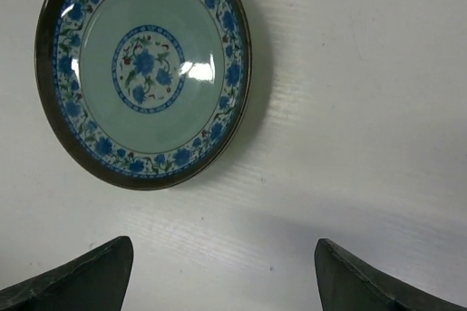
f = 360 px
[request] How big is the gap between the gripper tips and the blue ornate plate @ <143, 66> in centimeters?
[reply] 14.3
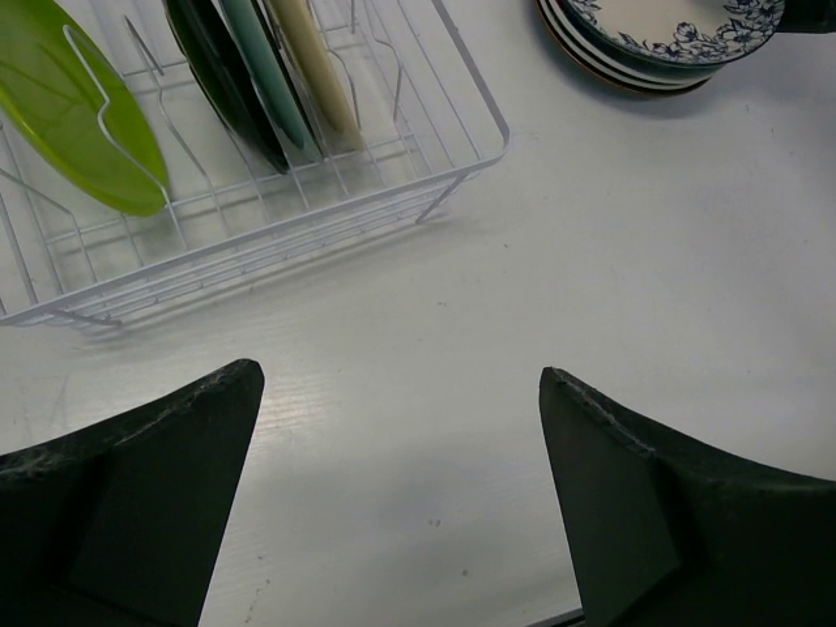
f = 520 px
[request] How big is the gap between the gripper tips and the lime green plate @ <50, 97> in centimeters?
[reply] 26.4
